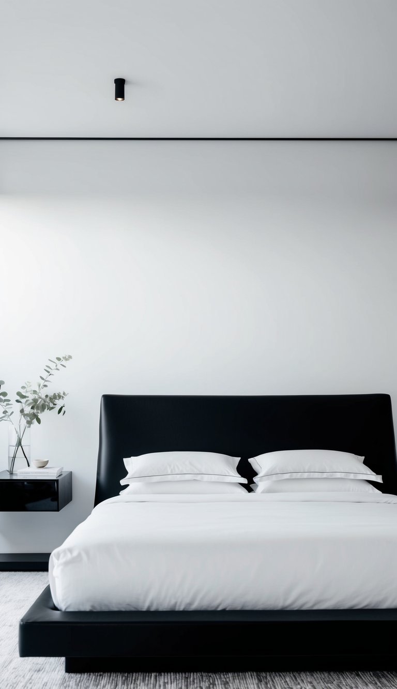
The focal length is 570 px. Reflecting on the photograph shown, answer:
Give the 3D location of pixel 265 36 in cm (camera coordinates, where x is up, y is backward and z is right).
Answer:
(152, -279, 33)

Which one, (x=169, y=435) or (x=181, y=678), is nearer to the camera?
(x=181, y=678)

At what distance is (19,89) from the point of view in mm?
3279

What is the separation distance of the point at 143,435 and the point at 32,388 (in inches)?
33.0

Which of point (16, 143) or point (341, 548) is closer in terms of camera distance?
point (341, 548)

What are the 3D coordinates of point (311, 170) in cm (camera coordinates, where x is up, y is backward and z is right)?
(123, -402, 81)

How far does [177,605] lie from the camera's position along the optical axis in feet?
7.06

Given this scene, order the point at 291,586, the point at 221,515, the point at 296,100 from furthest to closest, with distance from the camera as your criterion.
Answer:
the point at 296,100
the point at 221,515
the point at 291,586

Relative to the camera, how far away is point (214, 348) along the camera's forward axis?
154 inches

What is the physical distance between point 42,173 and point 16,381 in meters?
1.46

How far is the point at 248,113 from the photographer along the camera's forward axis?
11.9ft

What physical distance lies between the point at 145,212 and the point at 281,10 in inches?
66.2

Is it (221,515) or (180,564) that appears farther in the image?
(221,515)

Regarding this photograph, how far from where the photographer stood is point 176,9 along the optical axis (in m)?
2.58

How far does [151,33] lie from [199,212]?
138 cm

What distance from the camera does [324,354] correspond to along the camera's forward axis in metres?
3.93

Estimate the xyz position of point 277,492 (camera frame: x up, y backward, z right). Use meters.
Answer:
(-0.84, -3.19, 0.45)

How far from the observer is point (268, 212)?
3.99 m

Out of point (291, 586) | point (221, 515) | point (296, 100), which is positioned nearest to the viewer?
point (291, 586)

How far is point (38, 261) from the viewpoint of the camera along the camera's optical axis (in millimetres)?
3934

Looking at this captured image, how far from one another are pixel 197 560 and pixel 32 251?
8.43ft

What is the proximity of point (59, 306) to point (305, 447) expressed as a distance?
1922mm

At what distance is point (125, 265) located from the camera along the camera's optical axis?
395 cm
